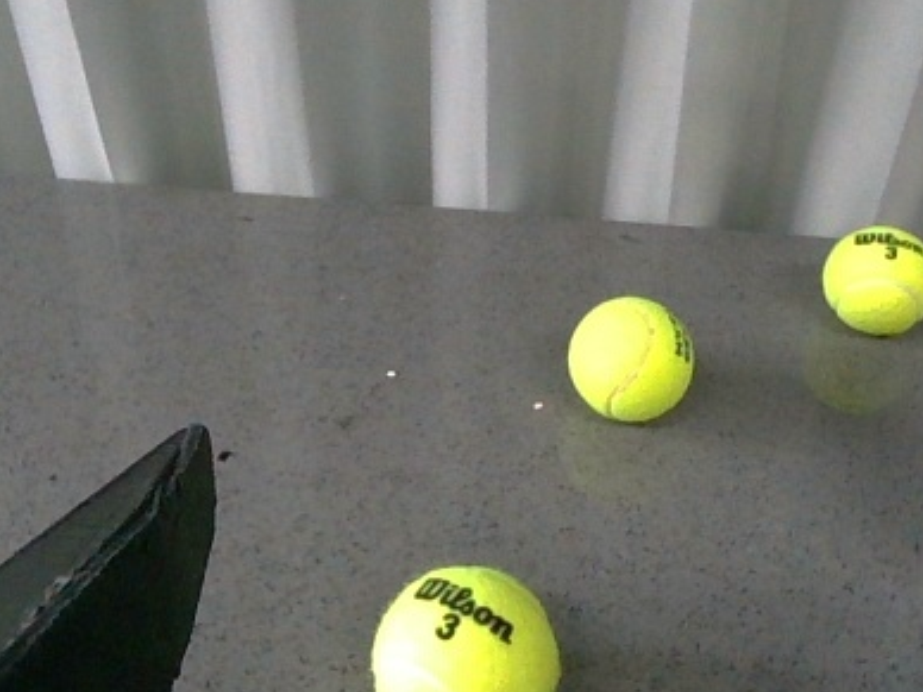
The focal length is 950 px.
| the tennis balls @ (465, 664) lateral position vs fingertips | Left by 2.4 centimeters |
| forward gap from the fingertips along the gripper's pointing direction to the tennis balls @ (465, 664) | 13.7 centimeters |
